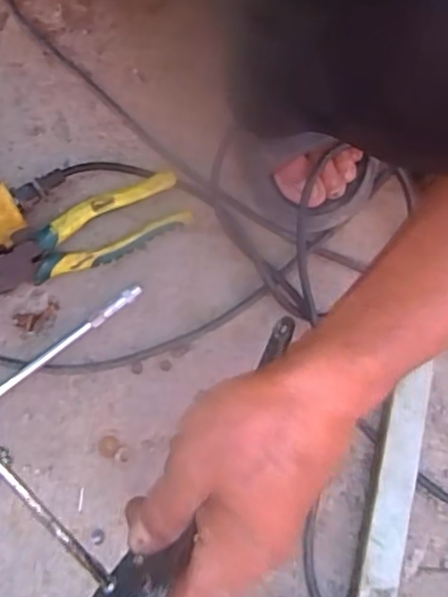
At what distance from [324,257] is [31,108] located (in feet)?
0.935

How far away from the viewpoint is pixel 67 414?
1.579 feet

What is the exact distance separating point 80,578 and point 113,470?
7.2cm

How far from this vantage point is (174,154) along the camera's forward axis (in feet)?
1.717

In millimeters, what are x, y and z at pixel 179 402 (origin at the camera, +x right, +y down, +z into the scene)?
(-37, 77, 493)

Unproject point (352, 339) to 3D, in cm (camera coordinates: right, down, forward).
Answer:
(5.8, 1.7, 30.0)

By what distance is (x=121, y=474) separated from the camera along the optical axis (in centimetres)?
47.6

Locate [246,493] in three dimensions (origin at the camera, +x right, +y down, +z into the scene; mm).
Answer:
(8, 82, 288)

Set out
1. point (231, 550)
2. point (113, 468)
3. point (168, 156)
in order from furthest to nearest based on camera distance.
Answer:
point (168, 156) → point (113, 468) → point (231, 550)

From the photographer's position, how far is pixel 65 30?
20.44 inches

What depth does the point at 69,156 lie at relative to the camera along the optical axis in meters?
0.501

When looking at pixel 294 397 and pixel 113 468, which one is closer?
pixel 294 397

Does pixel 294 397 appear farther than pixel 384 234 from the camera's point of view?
No

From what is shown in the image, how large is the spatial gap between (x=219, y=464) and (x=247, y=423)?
0.071 feet

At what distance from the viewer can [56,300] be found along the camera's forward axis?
487mm

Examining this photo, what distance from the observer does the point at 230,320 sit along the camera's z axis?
0.510 meters

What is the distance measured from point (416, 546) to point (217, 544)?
0.269 m

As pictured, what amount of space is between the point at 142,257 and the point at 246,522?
0.262m

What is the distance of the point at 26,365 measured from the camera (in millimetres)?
473

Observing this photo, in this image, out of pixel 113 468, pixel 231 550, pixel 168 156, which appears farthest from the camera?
pixel 168 156

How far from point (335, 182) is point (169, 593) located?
1.082ft

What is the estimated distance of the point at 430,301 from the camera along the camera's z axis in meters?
0.293

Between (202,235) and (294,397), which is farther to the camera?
(202,235)
